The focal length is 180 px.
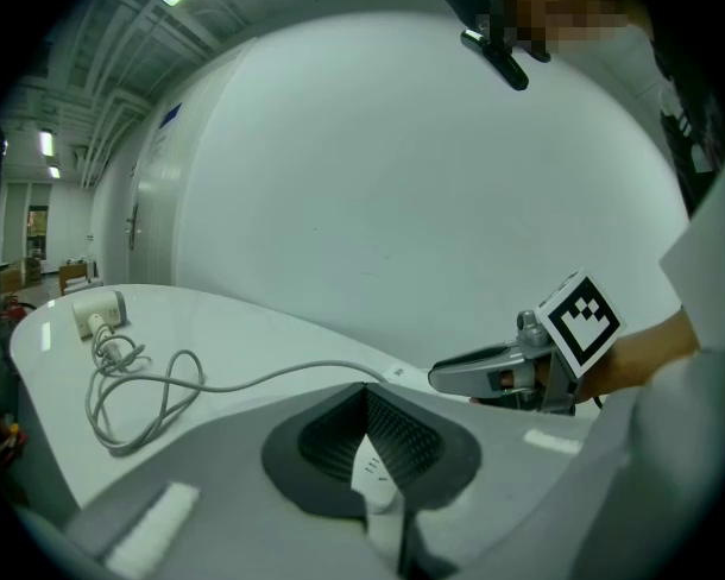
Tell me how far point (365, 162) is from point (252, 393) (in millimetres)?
524

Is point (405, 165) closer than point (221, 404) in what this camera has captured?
No

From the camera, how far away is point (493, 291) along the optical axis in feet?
1.263

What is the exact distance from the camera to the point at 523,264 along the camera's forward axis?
36.1cm

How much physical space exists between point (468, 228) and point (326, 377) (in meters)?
0.436

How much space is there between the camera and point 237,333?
326 millimetres

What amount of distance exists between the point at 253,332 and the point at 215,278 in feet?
1.149

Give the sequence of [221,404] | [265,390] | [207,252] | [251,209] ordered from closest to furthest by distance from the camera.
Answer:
[221,404] < [265,390] < [251,209] < [207,252]

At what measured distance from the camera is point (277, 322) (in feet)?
1.382

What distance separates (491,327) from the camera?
39.6 centimetres

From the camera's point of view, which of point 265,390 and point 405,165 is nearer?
point 265,390

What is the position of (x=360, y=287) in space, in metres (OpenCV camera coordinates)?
(-0.004, -0.007, 0.442)

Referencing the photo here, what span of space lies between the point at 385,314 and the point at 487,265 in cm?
27.8

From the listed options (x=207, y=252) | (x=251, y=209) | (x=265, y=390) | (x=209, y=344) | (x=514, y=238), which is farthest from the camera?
(x=207, y=252)

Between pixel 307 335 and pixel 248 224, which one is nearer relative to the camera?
pixel 307 335

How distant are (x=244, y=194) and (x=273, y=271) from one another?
0.274m

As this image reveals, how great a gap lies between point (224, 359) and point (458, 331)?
497 millimetres

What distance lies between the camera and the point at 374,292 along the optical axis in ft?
1.435

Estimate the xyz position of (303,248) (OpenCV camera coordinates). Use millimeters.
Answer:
(-155, -109, 455)

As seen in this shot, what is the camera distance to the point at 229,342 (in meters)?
0.289

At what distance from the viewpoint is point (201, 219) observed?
0.509m

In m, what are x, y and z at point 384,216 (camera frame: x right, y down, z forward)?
(0.052, -0.174, 0.410)

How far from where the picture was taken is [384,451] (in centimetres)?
7.7
